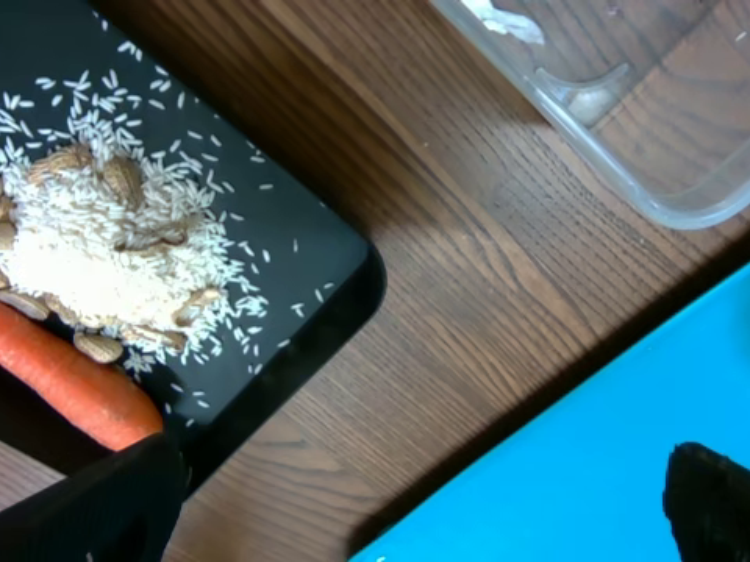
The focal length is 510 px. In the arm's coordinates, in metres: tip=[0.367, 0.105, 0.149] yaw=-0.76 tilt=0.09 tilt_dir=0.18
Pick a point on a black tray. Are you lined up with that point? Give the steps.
Black tray: at (55, 41)
Where the gripper would land: (409, 228)
Error right in the image ≈ -0.140 m
Error up in the image ≈ 0.078 m
Image right, in the arm's axes = (cos(yaw), sin(yaw)) = (cos(-0.76), sin(-0.76)) = (0.725, -0.689)
Image up, in the arm's axes = (-sin(yaw), cos(yaw)) = (0.689, 0.725)
Move = error right × image right + error up × image up = -0.140 × (0.725, -0.689) + 0.078 × (0.689, 0.725) = (-0.048, 0.153) m
Target = tip + move = (0.367, 0.105) + (-0.048, 0.153) = (0.319, 0.258) m
Length of the move = √((-0.048)² + 0.153²) = 0.160 m
Lined up (within 0.02 m)? 0.160 ≥ 0.02, so no
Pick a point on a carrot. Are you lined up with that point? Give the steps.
Carrot: at (89, 392)
Where the gripper would land: (409, 228)
Error right in the image ≈ -0.153 m
Error up in the image ≈ -0.075 m
Image right, in the arm's axes = (cos(yaw), sin(yaw)) = (cos(-0.76), sin(-0.76)) = (0.725, -0.689)
Image up, in the arm's axes = (-sin(yaw), cos(yaw)) = (0.689, 0.725)
Move = error right × image right + error up × image up = -0.153 × (0.725, -0.689) + (-0.075) × (0.689, 0.725) = (-0.163, 0.051) m
Target = tip + move = (0.367, 0.105) + (-0.163, 0.051) = (0.204, 0.156) m
Length of the move = √((-0.163)² + 0.051²) = 0.171 m
Lined up (within 0.02 m)? 0.171 ≥ 0.02, so no
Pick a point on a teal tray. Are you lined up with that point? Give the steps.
Teal tray: at (555, 500)
Where the gripper would land: (409, 228)
Error right in the image ≈ 0.088 m
Error up in the image ≈ -0.171 m
Image right, in the arm's axes = (cos(yaw), sin(yaw)) = (cos(-0.76), sin(-0.76)) = (0.725, -0.689)
Image up, in the arm's axes = (-sin(yaw), cos(yaw)) = (0.689, 0.725)
Move = error right × image right + error up × image up = 0.088 × (0.725, -0.689) + (-0.171) × (0.689, 0.725) = (-0.054, -0.185) m
Target = tip + move = (0.367, 0.105) + (-0.054, -0.185) = (0.313, -0.080) m
Length of the move = √((-0.054)² + (-0.185)²) = 0.193 m
Lined up (within 0.02 m)? 0.193 ≥ 0.02, so no
